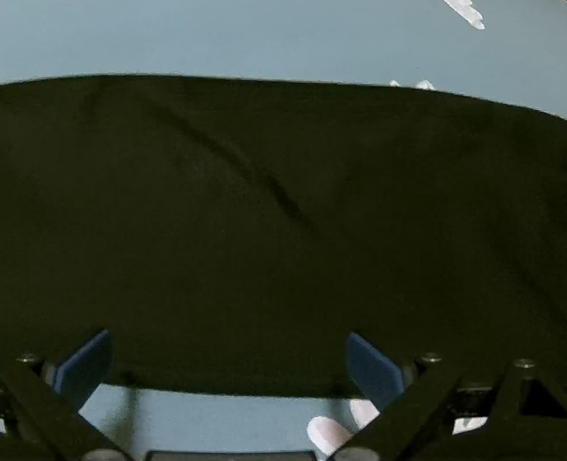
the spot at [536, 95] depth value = 16 inches
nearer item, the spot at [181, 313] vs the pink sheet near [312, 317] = not in this picture
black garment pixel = [224, 223]
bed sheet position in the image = [264, 28]
